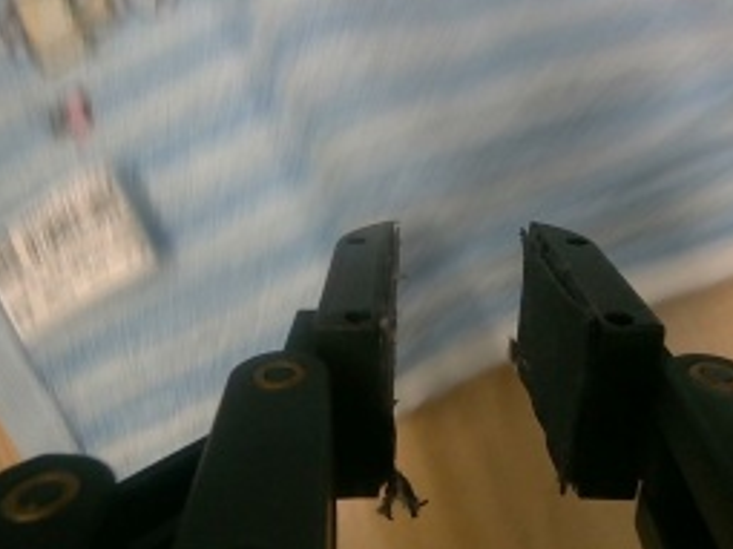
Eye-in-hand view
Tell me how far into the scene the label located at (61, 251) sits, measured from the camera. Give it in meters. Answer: Maybe 0.161 meters.
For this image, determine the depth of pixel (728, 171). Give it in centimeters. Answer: Roughly 15.6 centimeters from the viewpoint.
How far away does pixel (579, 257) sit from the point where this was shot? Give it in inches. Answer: About 3.6 inches.
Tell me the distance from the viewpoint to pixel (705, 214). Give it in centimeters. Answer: It's roughly 15.6 centimeters from the lens.
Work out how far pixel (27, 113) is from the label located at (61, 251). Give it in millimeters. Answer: roughly 37 millimeters
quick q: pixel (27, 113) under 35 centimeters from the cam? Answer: yep
